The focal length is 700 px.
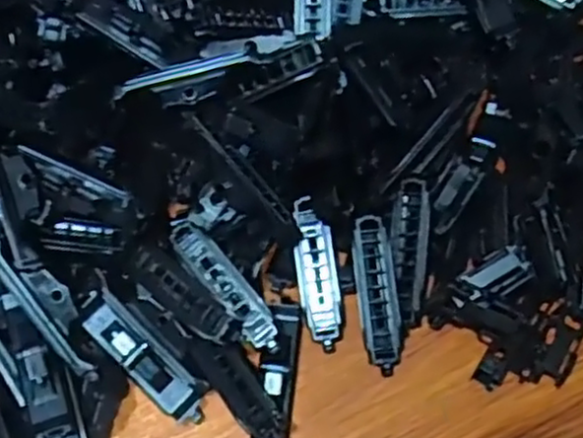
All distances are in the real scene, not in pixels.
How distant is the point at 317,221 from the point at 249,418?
10.6 cm

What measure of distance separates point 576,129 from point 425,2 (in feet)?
0.37

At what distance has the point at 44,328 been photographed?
1.053 ft

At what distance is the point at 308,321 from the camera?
1.182ft

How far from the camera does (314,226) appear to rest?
0.37 metres

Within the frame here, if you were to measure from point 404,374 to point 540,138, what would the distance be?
0.14 metres

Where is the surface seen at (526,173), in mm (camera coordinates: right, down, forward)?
(123, -24, 371)

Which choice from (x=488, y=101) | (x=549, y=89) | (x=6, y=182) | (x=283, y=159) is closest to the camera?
(x=6, y=182)

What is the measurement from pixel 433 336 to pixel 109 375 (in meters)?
0.17

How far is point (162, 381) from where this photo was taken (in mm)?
339

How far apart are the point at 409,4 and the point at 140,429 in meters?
0.27

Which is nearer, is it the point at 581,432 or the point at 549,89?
the point at 581,432

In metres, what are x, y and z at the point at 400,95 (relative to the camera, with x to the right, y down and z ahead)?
(0.058, -0.065, 0.373)

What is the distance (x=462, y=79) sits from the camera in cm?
39.3

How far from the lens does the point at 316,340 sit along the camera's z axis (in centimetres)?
35.8

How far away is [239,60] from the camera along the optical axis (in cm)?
34.5

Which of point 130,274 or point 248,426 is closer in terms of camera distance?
point 248,426

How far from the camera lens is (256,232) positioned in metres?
0.36

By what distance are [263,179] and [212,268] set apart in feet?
0.17

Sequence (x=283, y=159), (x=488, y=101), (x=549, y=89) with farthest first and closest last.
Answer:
(x=488, y=101)
(x=549, y=89)
(x=283, y=159)

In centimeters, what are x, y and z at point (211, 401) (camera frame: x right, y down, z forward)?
(-4.0, 9.0, 34.5)

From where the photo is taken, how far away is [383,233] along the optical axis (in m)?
0.36

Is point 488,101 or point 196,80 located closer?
point 196,80
